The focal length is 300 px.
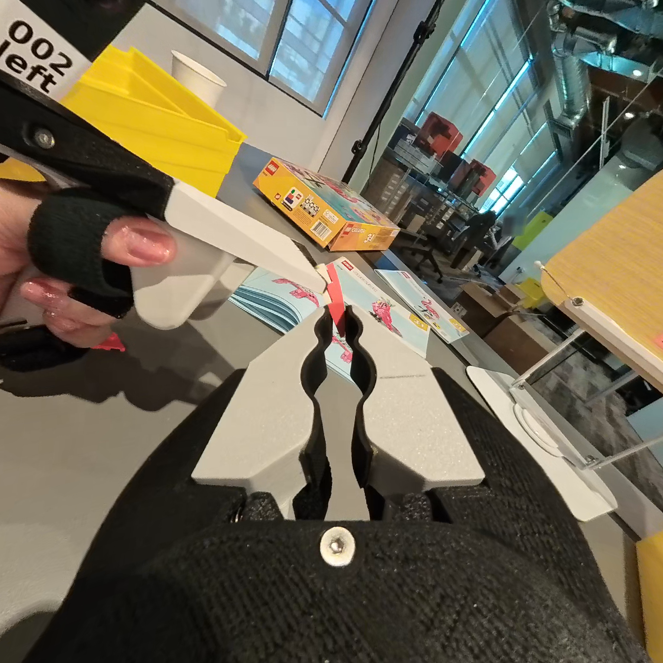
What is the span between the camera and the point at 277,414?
80 millimetres

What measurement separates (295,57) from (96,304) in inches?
141.08

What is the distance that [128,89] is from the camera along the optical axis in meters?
0.430

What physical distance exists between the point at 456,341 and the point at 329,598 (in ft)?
1.785

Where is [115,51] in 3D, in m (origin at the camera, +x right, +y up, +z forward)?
(-0.270, 0.350, 0.395)

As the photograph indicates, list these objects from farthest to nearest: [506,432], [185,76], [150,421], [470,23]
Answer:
[470,23], [185,76], [150,421], [506,432]

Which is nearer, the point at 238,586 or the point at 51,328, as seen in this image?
the point at 238,586

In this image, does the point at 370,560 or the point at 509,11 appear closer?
the point at 370,560

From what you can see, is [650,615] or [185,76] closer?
[650,615]

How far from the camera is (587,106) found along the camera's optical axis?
4.474 m

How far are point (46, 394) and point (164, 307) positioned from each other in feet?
0.338

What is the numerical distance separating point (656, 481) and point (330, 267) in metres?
4.061

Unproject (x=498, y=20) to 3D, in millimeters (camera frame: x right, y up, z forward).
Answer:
(2019, 3716, 3624)

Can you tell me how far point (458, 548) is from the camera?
0.048 meters

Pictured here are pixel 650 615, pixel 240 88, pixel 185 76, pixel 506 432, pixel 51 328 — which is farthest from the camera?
pixel 240 88

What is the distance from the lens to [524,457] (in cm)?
6.6

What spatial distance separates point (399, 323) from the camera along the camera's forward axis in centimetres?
46.1

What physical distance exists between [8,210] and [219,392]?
0.105 metres

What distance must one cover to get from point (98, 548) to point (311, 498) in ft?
0.517

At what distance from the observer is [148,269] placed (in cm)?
12.3

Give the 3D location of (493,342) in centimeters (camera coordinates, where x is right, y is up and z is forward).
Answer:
(150.3, -10.5, 270.4)

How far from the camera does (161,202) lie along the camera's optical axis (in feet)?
0.347

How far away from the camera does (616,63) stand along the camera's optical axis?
10.371 feet
